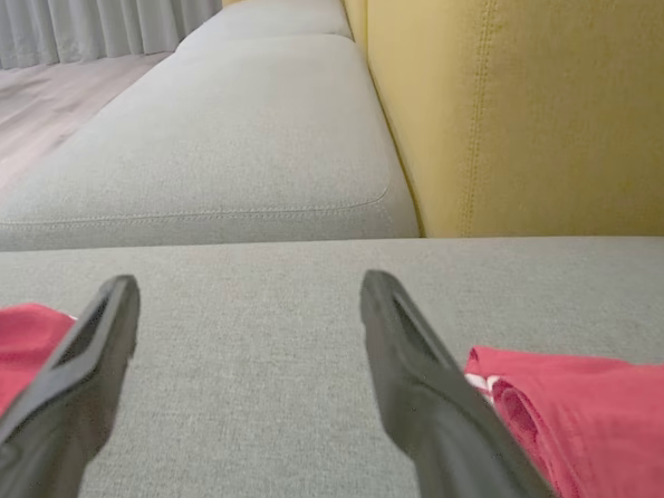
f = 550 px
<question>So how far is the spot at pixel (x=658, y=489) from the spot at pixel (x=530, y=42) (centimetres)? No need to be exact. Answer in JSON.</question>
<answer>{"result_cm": 39}</answer>
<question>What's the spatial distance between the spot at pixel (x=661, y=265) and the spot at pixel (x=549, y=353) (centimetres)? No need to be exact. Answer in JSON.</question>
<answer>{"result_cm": 16}</answer>
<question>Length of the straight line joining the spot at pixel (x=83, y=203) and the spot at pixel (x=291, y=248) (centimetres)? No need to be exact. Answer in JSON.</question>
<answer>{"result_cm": 32}</answer>
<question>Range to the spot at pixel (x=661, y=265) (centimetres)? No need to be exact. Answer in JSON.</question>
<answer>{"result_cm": 44}</answer>
